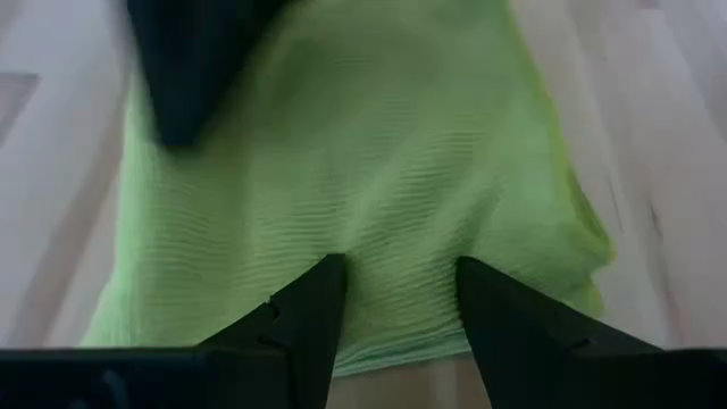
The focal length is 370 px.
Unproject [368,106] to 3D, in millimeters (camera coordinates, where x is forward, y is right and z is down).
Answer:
(131, 1, -36)

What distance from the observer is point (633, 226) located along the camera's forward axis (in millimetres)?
121

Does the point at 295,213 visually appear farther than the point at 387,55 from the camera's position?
No

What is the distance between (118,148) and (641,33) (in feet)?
0.72

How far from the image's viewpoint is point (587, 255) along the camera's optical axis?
0.10 meters

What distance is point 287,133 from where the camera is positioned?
0.13 m

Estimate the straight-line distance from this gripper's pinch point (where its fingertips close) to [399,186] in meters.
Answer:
0.03

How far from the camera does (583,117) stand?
140 millimetres

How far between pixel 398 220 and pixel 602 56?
122 mm

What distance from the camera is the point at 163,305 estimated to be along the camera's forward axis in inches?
3.94

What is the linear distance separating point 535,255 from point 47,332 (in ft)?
0.46

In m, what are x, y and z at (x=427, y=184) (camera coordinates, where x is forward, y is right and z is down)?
(0.116, 0.019, -0.008)

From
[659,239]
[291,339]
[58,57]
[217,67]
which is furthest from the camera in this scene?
[58,57]

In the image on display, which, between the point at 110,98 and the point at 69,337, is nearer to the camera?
the point at 69,337

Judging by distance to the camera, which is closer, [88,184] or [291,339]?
[291,339]

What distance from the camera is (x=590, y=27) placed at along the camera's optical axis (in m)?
0.16

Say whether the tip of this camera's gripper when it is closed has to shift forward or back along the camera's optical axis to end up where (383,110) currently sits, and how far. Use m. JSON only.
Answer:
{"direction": "forward", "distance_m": 0.021}

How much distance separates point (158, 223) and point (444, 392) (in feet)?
0.30

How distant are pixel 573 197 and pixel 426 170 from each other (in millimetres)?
45

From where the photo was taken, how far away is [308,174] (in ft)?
0.39

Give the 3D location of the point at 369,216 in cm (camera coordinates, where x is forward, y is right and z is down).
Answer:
(11.2, 0.1, 0.2)

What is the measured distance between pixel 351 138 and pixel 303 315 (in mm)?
72

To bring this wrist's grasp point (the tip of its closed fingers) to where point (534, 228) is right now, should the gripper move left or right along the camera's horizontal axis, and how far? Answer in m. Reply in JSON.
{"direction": "right", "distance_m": 0.039}

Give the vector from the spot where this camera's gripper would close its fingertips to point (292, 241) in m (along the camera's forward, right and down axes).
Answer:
(0.001, -0.032, -0.009)

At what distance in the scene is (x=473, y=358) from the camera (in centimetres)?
10.1

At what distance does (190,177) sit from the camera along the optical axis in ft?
0.37

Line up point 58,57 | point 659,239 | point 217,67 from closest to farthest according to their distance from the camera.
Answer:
point 217,67 < point 659,239 < point 58,57
